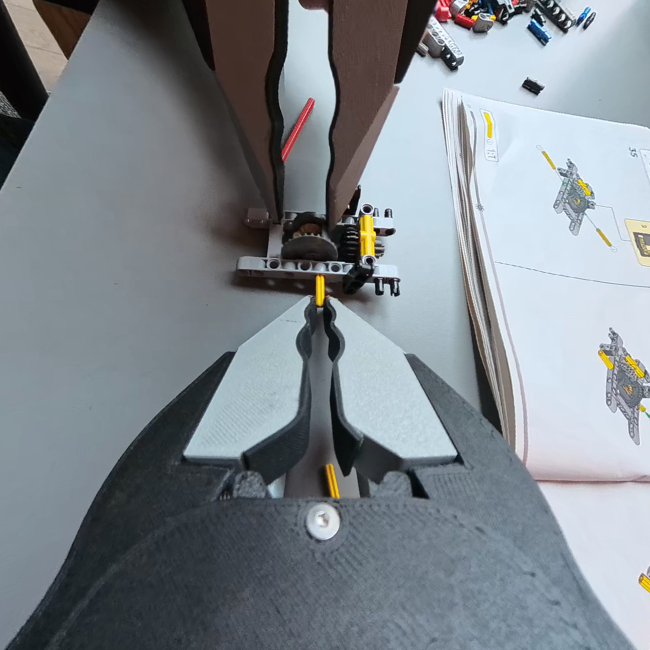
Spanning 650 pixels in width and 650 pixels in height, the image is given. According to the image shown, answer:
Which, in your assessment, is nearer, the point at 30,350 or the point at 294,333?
the point at 294,333

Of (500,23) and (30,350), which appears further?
(500,23)

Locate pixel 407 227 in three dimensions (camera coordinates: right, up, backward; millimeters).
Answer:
(52, 62, -182)

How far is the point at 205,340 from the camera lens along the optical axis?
0.470ft

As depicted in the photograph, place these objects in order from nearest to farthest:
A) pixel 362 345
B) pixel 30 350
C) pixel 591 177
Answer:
pixel 362 345 → pixel 30 350 → pixel 591 177

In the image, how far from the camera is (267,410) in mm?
75

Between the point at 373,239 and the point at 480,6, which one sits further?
the point at 480,6

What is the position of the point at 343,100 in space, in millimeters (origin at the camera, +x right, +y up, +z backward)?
(7, 87, -111)

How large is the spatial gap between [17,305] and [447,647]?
0.642 feet

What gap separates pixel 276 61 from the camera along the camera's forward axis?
11.1 cm

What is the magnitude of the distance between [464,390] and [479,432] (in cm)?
9.9

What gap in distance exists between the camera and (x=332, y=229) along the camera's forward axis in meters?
0.152

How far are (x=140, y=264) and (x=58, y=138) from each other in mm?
90

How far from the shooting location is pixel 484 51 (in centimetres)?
23.9

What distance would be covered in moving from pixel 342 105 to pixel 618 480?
8.94 inches

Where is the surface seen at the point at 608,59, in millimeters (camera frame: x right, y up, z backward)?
(258, 242, -264)

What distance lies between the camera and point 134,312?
141 millimetres

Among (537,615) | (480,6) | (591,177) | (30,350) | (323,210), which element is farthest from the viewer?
(480,6)

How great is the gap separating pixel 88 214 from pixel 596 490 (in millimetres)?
309

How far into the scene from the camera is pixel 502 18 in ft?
0.817

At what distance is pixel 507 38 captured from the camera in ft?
0.813

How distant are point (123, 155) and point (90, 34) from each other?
0.094m

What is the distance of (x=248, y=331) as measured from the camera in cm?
14.8
